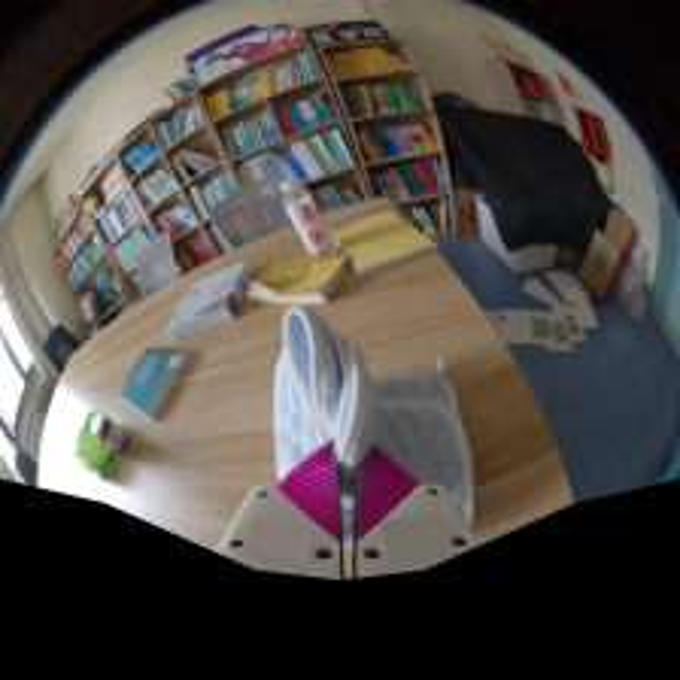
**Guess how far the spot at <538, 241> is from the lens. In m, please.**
roughly 1.164 m

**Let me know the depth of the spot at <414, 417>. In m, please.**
roughly 0.267 m

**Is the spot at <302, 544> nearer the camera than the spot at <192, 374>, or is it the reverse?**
the spot at <302, 544>

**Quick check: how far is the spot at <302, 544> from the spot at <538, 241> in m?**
roughly 1.752 m

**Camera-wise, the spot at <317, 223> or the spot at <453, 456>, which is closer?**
the spot at <453, 456>

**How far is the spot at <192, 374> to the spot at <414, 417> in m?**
roughly 0.443 m

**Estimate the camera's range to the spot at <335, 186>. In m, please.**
roughly 1.651 m

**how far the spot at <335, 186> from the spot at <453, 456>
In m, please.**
roughly 1.865 m

